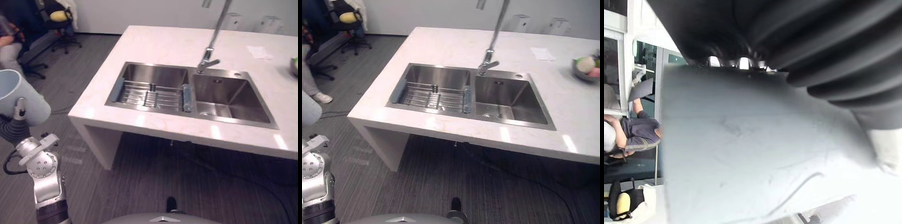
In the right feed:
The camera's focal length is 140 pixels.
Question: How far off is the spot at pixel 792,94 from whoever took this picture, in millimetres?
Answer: The camera is 75 millimetres from the spot at pixel 792,94.

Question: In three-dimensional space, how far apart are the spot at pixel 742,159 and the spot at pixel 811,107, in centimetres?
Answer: About 4.6 centimetres apart.

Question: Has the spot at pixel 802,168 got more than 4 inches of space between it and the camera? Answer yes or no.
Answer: No

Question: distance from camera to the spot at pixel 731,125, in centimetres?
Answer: Maybe 6.7 centimetres.

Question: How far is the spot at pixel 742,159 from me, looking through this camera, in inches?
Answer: 2.7 inches.

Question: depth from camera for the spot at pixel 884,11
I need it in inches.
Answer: 1.7 inches, roughly.

